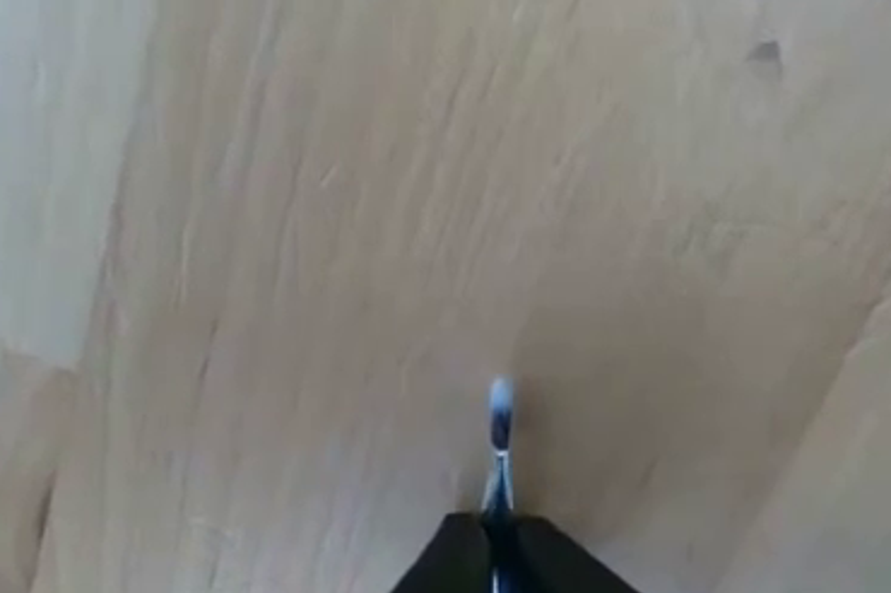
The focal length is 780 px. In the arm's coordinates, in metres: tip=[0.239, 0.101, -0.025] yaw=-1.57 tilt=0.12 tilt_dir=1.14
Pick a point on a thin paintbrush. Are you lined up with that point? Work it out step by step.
Thin paintbrush: pixel (499, 447)
Spot straight below the gripper: (507, 548)
Error right in the picture ≈ -0.002 m
Error up in the picture ≈ 0.016 m
Picture right, in the arm's axes = (cos(yaw), sin(yaw)) = (cos(-1.57), sin(-1.57)) = (0.001, -1.000)
Picture up, in the arm's axes = (-sin(yaw), cos(yaw)) = (1.000, 0.001)
Move = error right × picture right + error up × picture up = -0.002 × (0.001, -1.000) + 0.016 × (1.000, 0.001) = (0.016, 0.002) m
New position = tip + move = (0.239, 0.101) + (0.016, 0.002) = (0.255, 0.103) m
Distance to move = √(0.016² + 0.002²) = 0.016 m
Lined up (within 0.02 m)? 0.016 < 0.02, so yes
